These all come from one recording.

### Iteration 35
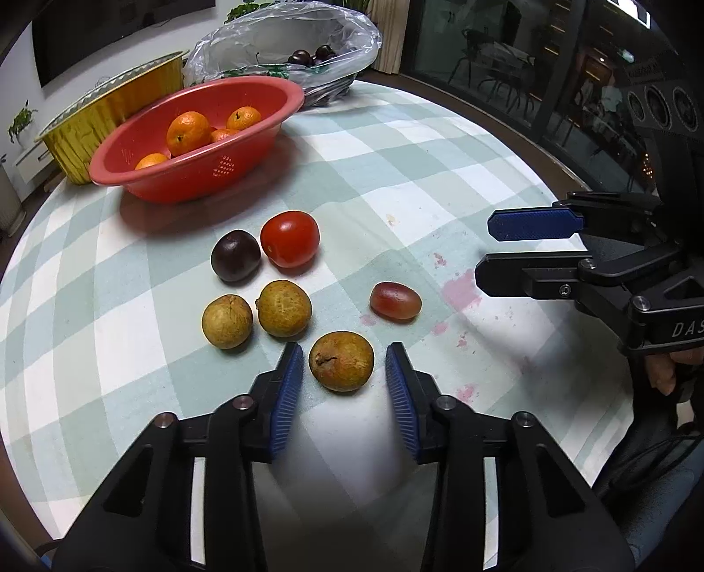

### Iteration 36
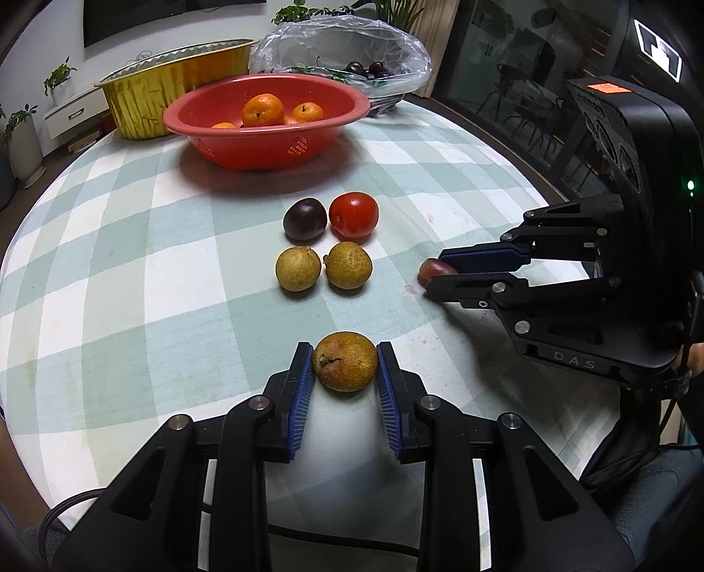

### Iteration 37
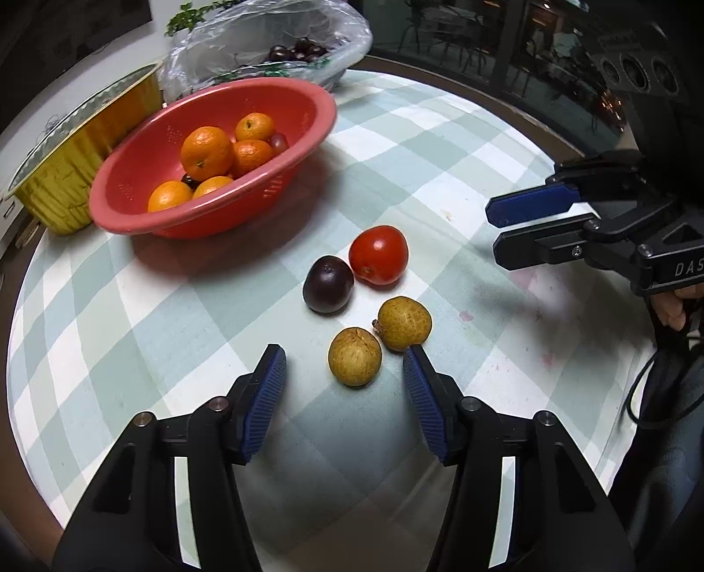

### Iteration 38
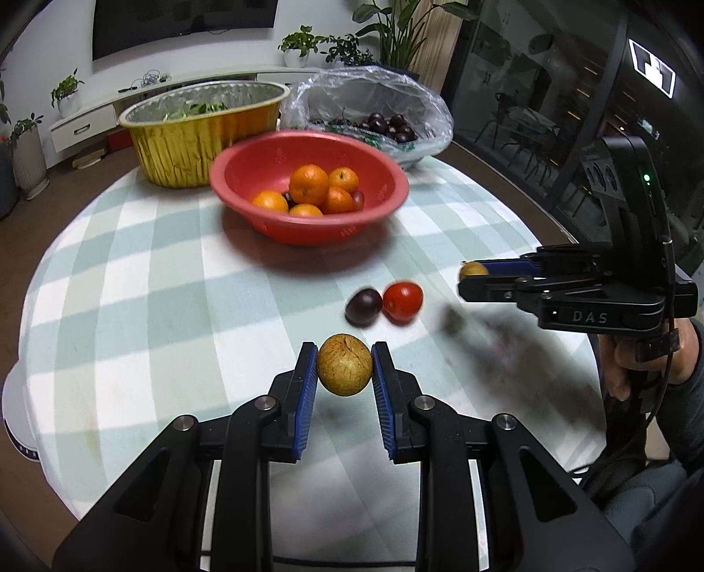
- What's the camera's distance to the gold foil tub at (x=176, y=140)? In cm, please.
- 22.5 cm
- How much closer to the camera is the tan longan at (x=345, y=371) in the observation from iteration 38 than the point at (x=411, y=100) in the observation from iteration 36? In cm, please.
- 179.9 cm
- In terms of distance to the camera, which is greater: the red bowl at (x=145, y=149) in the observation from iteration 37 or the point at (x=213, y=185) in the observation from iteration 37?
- the red bowl at (x=145, y=149) in the observation from iteration 37
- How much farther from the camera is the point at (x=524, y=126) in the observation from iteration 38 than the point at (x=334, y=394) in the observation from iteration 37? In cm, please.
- 170.4 cm
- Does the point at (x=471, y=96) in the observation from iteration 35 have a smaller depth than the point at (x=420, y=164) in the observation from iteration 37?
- no
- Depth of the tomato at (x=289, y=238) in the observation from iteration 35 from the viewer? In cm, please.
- 13.9 cm
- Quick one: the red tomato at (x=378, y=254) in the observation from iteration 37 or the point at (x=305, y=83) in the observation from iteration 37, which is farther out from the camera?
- the point at (x=305, y=83) in the observation from iteration 37
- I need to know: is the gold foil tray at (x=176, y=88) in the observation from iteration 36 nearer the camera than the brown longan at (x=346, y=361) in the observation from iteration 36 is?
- no
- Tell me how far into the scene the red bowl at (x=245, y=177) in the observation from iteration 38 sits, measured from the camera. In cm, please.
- 27.3 cm
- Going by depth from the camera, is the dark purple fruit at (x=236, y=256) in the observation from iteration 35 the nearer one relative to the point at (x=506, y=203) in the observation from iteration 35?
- yes
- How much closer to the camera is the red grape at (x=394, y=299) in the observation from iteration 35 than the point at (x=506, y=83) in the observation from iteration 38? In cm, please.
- 165.6 cm
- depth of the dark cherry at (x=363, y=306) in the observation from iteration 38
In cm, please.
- 19.6 cm
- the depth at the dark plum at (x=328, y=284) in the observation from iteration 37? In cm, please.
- 13.1 cm
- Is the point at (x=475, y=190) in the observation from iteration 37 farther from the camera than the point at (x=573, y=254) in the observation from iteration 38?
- yes
